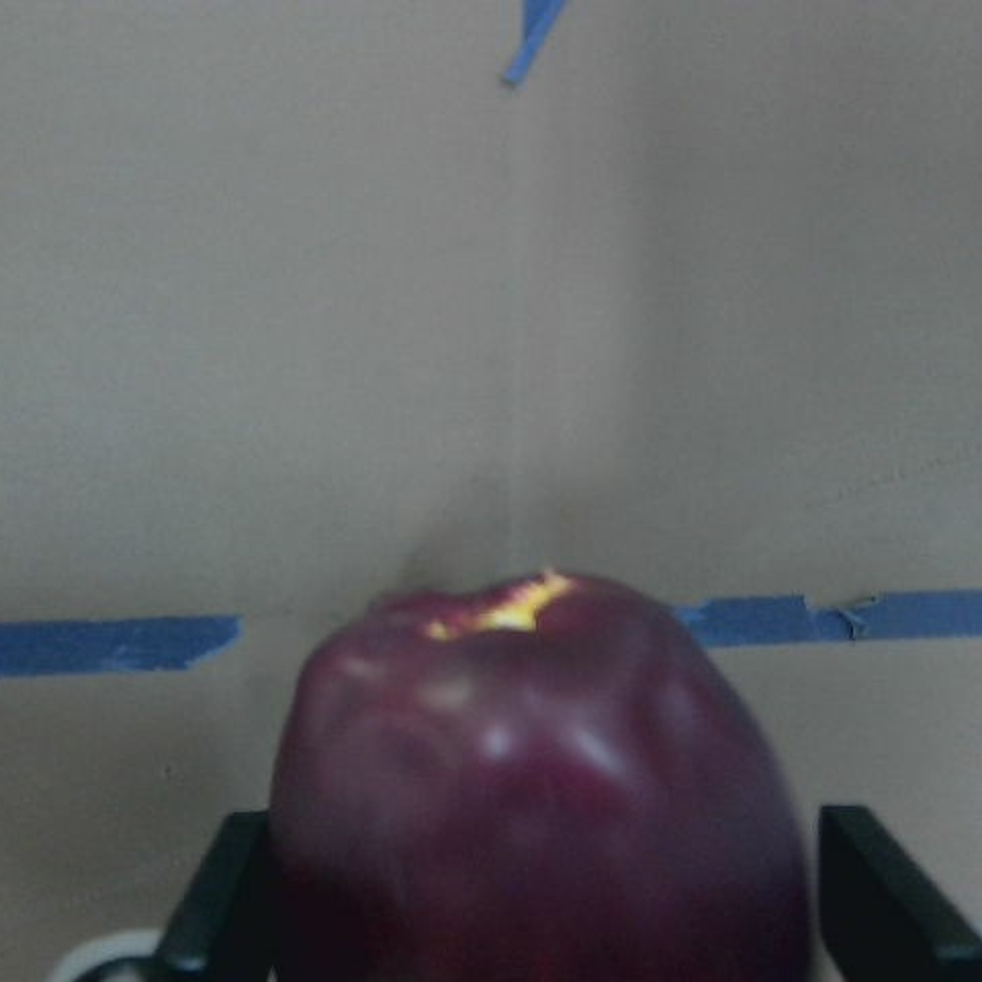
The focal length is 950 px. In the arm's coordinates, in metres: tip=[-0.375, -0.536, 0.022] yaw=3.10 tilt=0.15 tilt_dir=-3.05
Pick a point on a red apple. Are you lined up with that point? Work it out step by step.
Red apple: pixel (528, 788)
Going straight down, the gripper lands at: (541, 834)
Offset right in the image ≈ -0.006 m
Offset up in the image ≈ 0.015 m
Image right, in the arm's axes = (cos(yaw), sin(yaw)) = (cos(3.10), sin(3.10)) = (-0.999, 0.042)
Image up, in the arm's axes = (-sin(yaw), cos(yaw)) = (-0.042, -0.999)
Move = offset right * image right + offset up * image up = -0.006 * (-0.999, 0.042) + 0.015 * (-0.042, -0.999) = (0.005, -0.015) m
Goal = tip + move = (-0.375, -0.536) + (0.005, -0.015) = (-0.370, -0.551) m
Length of the move = sqrt(0.005^2 + (-0.015)^2) = 0.016 m
Lined up (within 0.02 m)? 0.016 < 0.02, so yes
